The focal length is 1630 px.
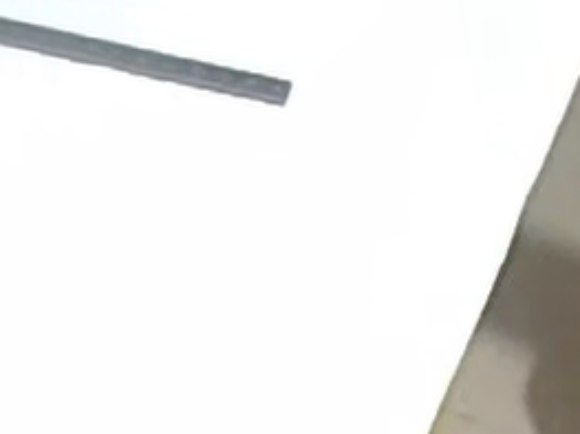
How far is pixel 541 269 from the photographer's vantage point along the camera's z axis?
5.483ft

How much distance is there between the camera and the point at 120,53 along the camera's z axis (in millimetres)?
607

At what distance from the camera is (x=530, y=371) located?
5.322ft

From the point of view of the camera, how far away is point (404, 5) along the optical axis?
2.516 ft

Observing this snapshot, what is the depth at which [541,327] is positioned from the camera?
1.640m
